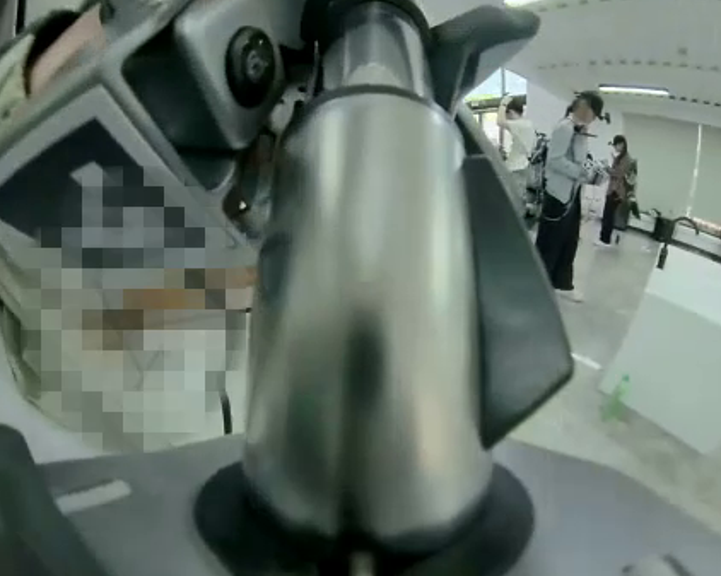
Question: If you stretched a string from the surface at (562,448) straight to the surface at (521,431), how long would it be?
Answer: 18.2 cm

Question: Estimate depth: the surface at (580,448).
Answer: 72.6 cm

Question: depth of the surface at (593,397) relative to the surface at (562,448), how much more
Answer: 17.1 cm

Question: How far off is the surface at (521,431) from whoever took this picture?
Answer: 86.5 cm

Question: Measure the straight-line distance from the surface at (580,448) to the surface at (593,397).
Answer: 33.9 cm

